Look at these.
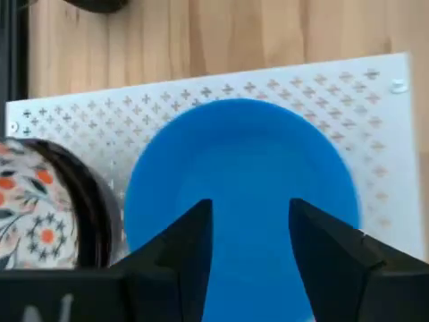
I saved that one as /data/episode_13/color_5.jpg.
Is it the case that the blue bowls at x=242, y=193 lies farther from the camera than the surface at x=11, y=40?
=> no
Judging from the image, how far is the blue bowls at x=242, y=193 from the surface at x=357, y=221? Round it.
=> 0.07 m
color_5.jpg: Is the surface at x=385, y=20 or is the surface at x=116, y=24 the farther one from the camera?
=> the surface at x=116, y=24
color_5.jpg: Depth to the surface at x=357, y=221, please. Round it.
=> 0.14 m
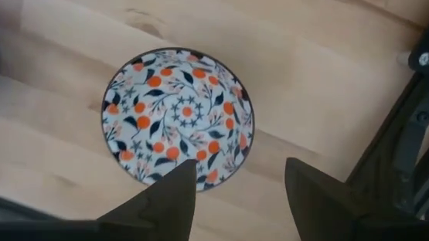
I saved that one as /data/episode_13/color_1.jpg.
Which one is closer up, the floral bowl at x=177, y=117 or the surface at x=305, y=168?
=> the surface at x=305, y=168
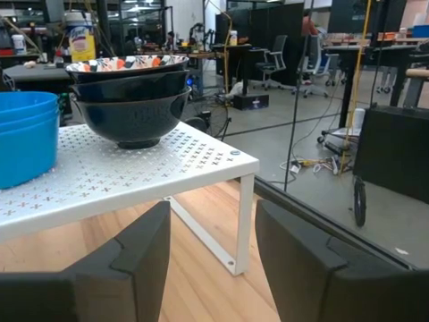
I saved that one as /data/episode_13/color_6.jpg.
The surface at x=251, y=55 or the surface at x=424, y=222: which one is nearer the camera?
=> the surface at x=424, y=222
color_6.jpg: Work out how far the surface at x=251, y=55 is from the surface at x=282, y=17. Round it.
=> 0.70 m
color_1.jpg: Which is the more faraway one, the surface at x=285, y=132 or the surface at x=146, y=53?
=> the surface at x=285, y=132
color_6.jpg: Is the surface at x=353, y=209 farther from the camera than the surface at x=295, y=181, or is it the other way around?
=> the surface at x=295, y=181
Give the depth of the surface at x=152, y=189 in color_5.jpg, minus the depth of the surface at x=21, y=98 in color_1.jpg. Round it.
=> -0.09 m
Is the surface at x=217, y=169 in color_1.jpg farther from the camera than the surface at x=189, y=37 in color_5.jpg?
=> no
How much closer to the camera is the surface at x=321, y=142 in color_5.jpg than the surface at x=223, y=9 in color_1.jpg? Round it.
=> 0.07 m
